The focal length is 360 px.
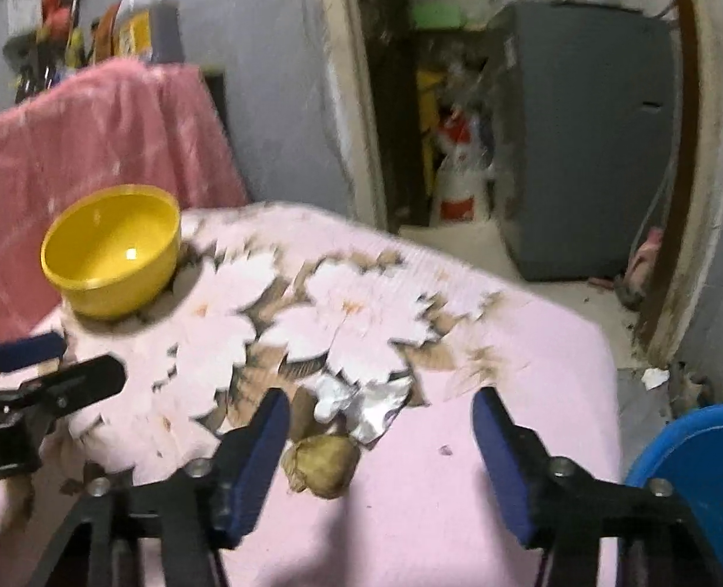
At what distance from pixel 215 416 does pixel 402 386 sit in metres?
0.115

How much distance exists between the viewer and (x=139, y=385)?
0.697ft

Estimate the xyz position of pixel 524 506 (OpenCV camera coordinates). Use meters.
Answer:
(0.036, 0.047, 0.064)

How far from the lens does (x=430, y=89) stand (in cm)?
127.1

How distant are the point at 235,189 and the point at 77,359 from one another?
43.5cm

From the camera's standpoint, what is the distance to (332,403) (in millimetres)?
168

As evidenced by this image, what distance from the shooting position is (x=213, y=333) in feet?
0.806

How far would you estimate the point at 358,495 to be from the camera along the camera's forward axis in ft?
0.502

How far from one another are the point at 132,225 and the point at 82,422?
0.693 feet

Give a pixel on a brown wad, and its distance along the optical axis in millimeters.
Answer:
(321, 464), 163 millimeters

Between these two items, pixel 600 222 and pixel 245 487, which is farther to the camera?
pixel 600 222

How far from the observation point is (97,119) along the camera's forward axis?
313 millimetres

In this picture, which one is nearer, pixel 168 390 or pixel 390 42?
pixel 168 390

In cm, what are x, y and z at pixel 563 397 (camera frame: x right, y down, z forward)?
(12.0, 6.1, 18.5)

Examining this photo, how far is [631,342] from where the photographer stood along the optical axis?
767 millimetres

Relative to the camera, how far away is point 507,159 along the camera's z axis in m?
1.053

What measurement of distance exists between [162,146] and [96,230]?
19.1 centimetres

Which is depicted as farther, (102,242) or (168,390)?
(102,242)
